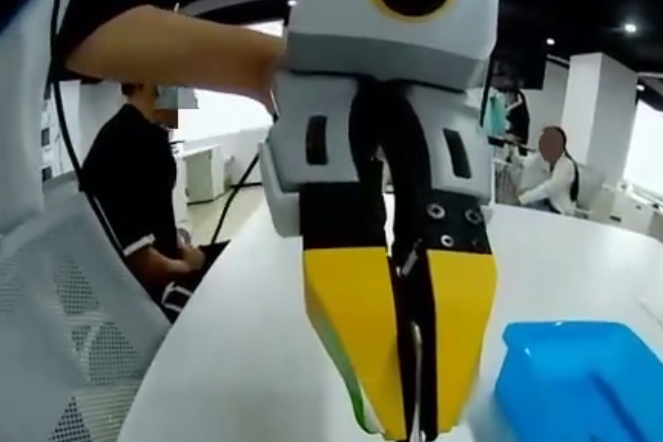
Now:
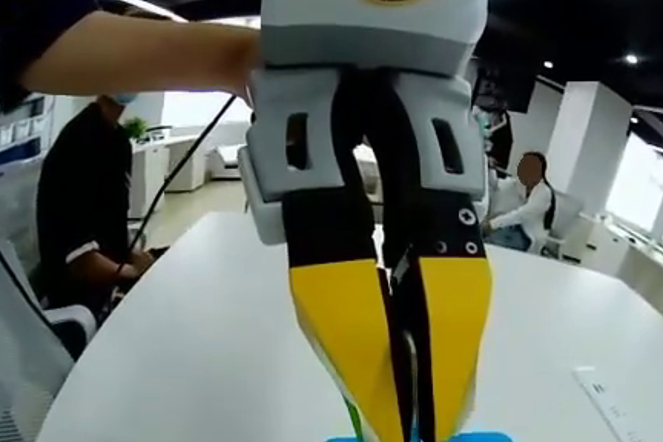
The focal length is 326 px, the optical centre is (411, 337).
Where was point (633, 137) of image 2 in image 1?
[641, 104]
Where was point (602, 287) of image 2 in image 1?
[638, 243]
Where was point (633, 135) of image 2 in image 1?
[641, 103]
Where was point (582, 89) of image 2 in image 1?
[587, 62]
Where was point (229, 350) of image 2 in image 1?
hidden
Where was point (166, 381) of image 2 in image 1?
[294, 323]
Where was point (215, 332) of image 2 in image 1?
hidden
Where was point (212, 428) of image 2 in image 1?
hidden
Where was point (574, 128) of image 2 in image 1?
[584, 100]
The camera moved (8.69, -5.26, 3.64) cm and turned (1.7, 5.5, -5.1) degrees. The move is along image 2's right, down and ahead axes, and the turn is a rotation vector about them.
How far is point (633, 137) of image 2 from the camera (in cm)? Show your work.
Same point in image 1: (641, 104)
Lens distortion: too large to triangulate
Depth by eye ≈ 342.1 cm
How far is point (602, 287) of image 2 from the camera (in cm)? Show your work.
Same point in image 1: (638, 243)
Lens distortion: too large to triangulate
Depth by eye ≈ 75.8 cm
